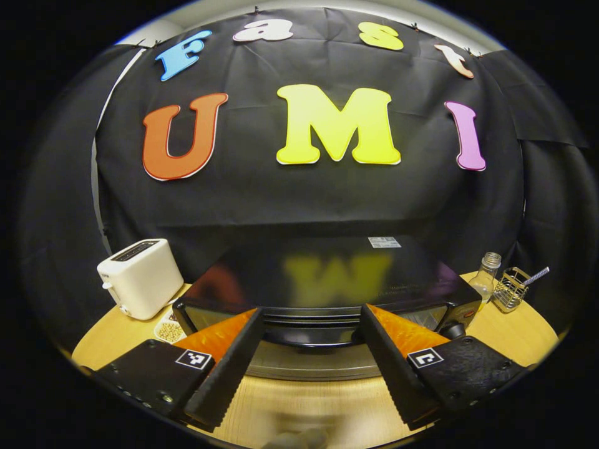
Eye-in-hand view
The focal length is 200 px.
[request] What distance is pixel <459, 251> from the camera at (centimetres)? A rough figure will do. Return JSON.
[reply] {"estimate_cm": 54}
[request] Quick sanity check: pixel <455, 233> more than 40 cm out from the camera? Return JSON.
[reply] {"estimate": true}
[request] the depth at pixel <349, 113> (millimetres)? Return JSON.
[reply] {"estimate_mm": 488}
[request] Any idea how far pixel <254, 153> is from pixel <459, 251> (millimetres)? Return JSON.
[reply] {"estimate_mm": 765}
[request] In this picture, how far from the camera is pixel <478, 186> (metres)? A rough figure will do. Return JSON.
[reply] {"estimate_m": 0.48}
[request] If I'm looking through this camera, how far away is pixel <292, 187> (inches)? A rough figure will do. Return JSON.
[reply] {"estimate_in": 20}
